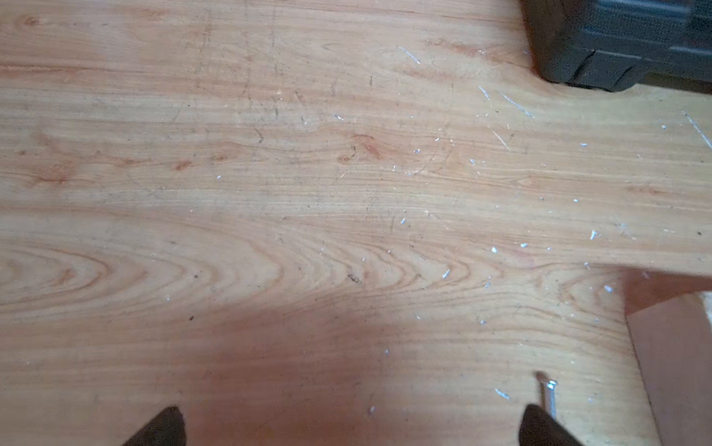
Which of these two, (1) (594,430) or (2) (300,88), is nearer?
(1) (594,430)

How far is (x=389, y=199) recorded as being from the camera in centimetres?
20.1

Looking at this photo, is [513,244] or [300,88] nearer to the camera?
[513,244]

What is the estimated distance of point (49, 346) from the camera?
0.484ft

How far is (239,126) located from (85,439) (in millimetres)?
169

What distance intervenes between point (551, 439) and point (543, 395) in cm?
8.9

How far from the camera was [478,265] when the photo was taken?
184mm

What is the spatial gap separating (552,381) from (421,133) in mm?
153

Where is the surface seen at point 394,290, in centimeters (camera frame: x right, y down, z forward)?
(2.0, 3.3, 17.3)

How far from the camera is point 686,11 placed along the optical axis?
0.213m

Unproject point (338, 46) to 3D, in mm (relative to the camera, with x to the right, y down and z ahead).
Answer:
(-14, -130, 269)

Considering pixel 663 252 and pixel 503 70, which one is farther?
pixel 503 70

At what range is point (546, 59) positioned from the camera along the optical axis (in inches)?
10.16

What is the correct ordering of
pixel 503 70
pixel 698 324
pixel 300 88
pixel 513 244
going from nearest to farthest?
pixel 698 324, pixel 513 244, pixel 300 88, pixel 503 70

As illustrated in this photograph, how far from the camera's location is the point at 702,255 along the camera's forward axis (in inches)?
7.86

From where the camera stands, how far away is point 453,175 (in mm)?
214

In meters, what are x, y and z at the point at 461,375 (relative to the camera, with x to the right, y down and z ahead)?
(0.049, 0.067, 0.156)

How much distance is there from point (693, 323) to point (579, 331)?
0.139 feet

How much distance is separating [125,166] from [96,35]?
13.0cm

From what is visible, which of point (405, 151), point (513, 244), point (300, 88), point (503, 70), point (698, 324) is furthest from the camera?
point (503, 70)

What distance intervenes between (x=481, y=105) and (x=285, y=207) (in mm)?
160

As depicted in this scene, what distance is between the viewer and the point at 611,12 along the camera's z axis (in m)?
0.219

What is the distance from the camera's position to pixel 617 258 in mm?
194
